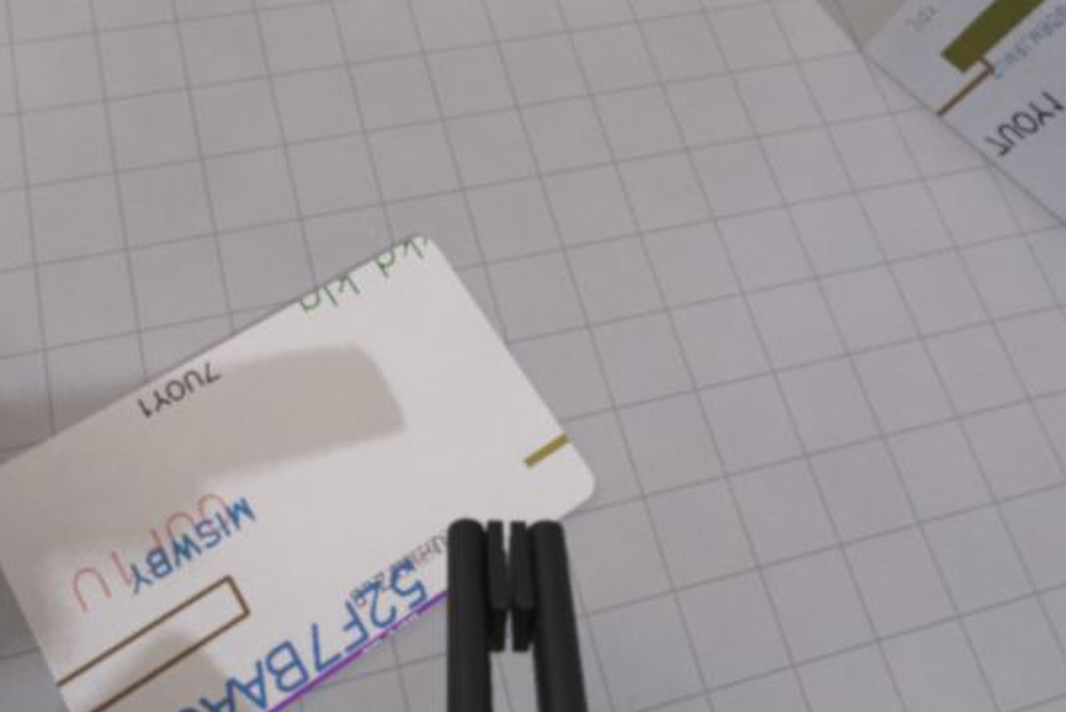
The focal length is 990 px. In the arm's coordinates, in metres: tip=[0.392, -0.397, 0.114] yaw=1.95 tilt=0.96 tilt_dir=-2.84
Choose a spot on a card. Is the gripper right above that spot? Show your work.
Card: at (275, 499)
Where the gripper would land if lowered vertically: (477, 559)
Error right in the image ~ -0.033 m
Error up in the image ~ 0.008 m
Image right, in the arm's axes = (cos(yaw), sin(yaw)) = (cos(1.95), sin(1.95)) = (-0.370, 0.929)
Image up, in the arm's axes = (-sin(yaw), cos(yaw)) = (-0.929, -0.370)
Move = error right * image right + error up * image up = -0.033 * (-0.370, 0.929) + 0.008 * (-0.929, -0.370) = (0.005, -0.034) m
Goal = tip + move = (0.392, -0.397) + (0.005, -0.034) = (0.397, -0.431) m
Distance to move = sqrt(0.005**2 + (-0.034)**2) = 0.034 m
Lined up (within 0.02 m)? 0.034 >= 0.02, so no
